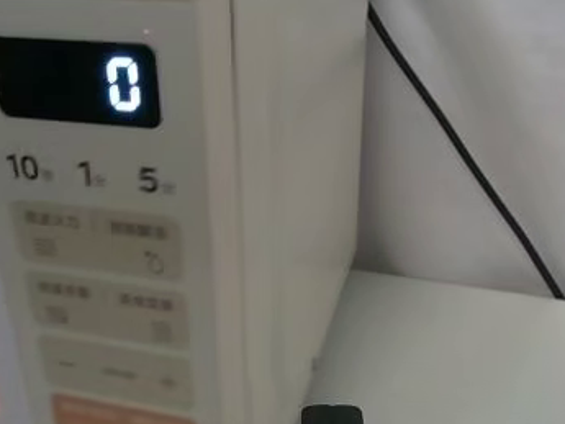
- How far back from the lens is the surface at (221, 231)? Round it.
- Roughly 20 cm
- what is distance of the surface at (33, 22) to the camera
Round it.
- Roughly 18 cm
- Estimate, in the real 3D scene, the distance from the surface at (218, 12) to the surface at (33, 22). Round it.
- Roughly 5 cm
- Tell me which of the surface at (475, 22) and the surface at (218, 12) is more distant from the lens.
- The surface at (475, 22)
- How far into the scene is the surface at (321, 208), counting from the camera? Round it.
- Roughly 35 cm
